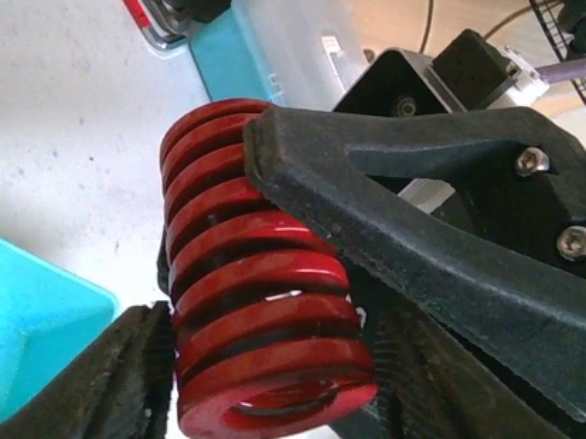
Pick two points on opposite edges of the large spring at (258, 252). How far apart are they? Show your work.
Physical size ~ 6.3 cm
Edges: (239, 99), (281, 435)
Size in the image = sqrt((281 - 239)**2 + (435 - 99)**2) = 339 px
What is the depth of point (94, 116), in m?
0.430
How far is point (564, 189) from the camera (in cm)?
11.1
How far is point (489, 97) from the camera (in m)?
0.168
